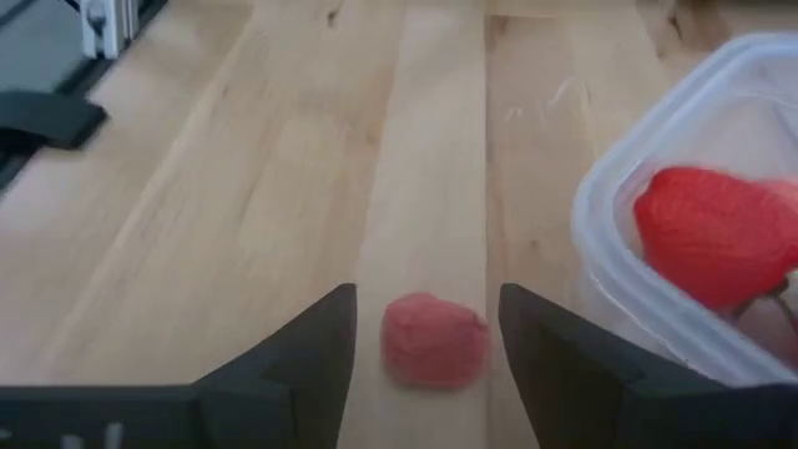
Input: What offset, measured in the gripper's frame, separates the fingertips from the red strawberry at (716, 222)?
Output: Right: 0.08 meters; up: 0.02 meters; forward: 0.01 meters
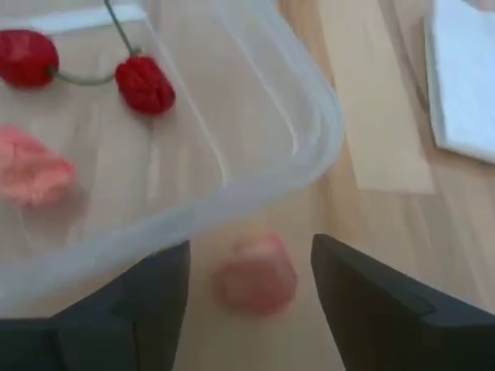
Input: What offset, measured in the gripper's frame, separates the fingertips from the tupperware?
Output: Left: 0.03 meters; up: 0.01 meters; forward: 0.04 meters
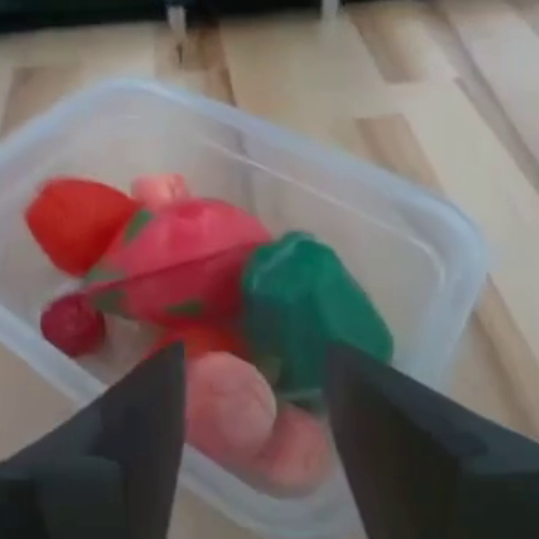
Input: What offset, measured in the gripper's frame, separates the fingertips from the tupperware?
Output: Left: 0.06 meters; up: 0.04 meters; forward: 0.19 meters
